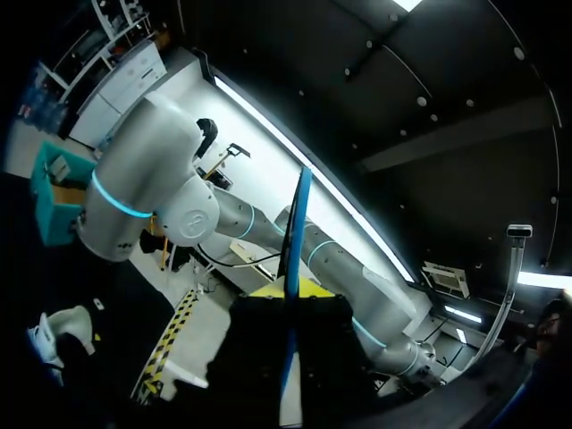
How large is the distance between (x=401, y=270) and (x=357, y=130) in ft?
10.552

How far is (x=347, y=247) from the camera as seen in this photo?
3467 millimetres

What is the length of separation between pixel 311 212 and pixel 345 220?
2.343ft

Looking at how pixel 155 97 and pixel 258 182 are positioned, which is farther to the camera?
pixel 258 182

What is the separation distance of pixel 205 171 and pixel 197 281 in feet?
5.658

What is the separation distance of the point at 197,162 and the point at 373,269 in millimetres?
3920

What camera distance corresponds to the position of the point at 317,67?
208.6 cm

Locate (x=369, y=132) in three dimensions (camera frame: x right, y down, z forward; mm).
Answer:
(1196, -1170, 2482)

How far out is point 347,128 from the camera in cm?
273.8

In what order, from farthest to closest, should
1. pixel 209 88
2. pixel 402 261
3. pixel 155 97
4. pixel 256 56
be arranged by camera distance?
pixel 402 261 → pixel 209 88 → pixel 256 56 → pixel 155 97

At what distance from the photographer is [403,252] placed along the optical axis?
3.471 metres

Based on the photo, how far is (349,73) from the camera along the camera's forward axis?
1.717 metres

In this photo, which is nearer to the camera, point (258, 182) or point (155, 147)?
point (155, 147)

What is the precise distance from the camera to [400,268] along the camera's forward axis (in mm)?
3609

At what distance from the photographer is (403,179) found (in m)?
2.708

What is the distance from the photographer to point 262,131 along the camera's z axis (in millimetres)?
3104

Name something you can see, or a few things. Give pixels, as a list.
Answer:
- insole (295,242)

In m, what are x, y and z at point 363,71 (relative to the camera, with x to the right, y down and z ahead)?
(0.894, -1.702, 1.701)
